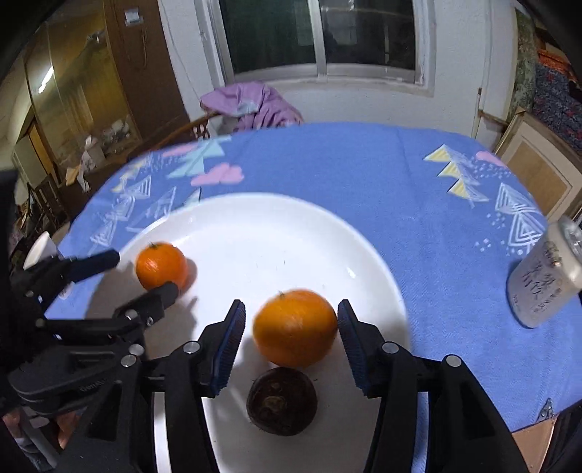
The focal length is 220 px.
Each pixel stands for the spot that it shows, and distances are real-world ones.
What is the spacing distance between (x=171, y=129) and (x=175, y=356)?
1291 millimetres

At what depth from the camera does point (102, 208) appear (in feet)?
1.067

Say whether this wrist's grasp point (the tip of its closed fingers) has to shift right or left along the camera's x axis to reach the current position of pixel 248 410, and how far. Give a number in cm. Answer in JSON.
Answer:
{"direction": "left", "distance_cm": 2.5}

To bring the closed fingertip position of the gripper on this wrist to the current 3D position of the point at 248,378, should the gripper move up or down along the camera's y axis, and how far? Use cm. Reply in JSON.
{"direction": "down", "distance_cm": 4.9}

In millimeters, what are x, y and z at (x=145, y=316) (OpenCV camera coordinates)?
(-85, 39, 105)

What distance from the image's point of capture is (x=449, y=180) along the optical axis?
234mm

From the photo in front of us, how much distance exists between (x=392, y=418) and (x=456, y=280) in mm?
164

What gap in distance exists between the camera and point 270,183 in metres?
0.269

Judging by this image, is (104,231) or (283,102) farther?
(283,102)

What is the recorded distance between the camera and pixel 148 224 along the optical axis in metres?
0.258

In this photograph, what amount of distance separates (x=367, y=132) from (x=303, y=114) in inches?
34.81

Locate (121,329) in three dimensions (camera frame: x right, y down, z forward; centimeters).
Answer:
(-8.5, 4.0, 8.3)

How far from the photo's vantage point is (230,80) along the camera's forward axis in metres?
1.019

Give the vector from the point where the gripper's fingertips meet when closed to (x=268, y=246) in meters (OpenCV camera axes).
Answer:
(-0.022, -0.038, 0.063)

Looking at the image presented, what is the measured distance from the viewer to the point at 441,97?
2.504ft

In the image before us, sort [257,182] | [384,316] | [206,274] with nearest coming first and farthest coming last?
1. [384,316]
2. [206,274]
3. [257,182]

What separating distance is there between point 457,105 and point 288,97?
92.2cm

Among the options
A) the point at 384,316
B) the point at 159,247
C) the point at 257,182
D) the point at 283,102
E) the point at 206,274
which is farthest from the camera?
the point at 283,102

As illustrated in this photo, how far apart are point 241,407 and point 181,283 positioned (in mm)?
108

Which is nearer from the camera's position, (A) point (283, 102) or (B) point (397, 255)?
(B) point (397, 255)

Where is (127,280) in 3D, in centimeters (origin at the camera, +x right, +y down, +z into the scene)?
(-15.9, 3.1, 17.3)

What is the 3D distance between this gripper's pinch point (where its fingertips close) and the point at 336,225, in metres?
0.072

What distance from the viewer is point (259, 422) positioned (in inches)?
3.64

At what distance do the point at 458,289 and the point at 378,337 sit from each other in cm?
12.7

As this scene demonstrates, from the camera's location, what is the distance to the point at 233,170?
300mm

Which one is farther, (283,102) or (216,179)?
(283,102)

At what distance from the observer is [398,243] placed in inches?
7.43
